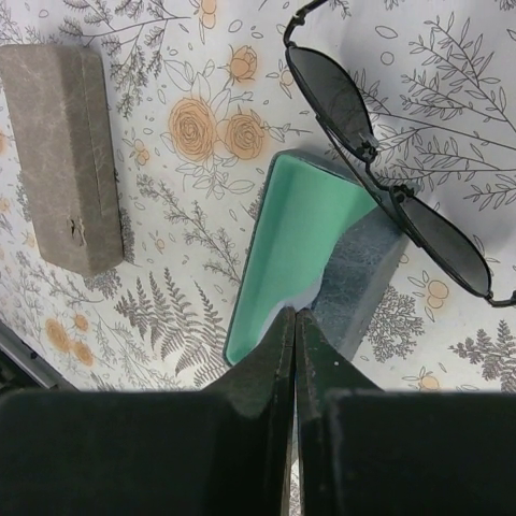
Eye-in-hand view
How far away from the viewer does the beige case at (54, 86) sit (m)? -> 0.268m from the camera.
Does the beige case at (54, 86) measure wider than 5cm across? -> Yes.
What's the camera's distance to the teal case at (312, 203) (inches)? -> Approximately 9.4in.
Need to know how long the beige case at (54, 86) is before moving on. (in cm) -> Roughly 15.6cm.
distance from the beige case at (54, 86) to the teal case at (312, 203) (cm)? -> Close to 18.5cm.
